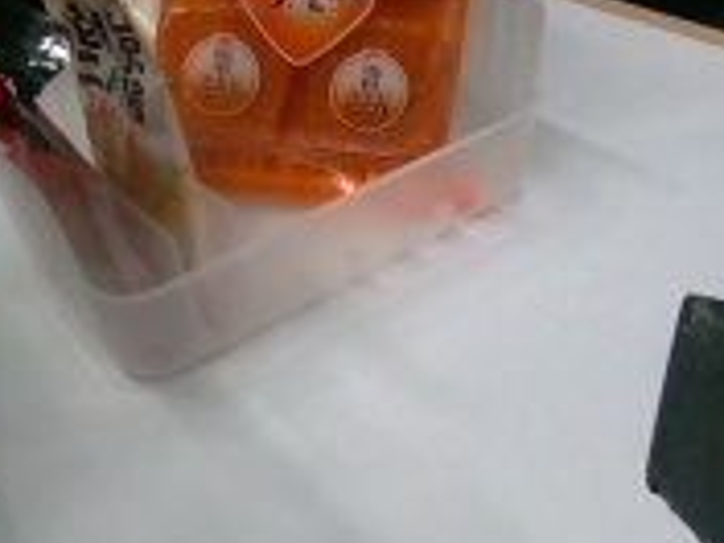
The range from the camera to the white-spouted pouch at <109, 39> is 32.0 cm.
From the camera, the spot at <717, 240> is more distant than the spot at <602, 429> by 8.1 cm.
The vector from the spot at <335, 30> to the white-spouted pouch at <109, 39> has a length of 12.3 cm.
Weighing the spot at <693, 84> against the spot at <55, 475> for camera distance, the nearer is the spot at <55, 475>.
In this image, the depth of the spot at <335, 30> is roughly 41.1 cm.
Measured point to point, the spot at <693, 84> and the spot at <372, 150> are 19.7 cm apart.
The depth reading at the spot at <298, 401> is 34.1 cm.
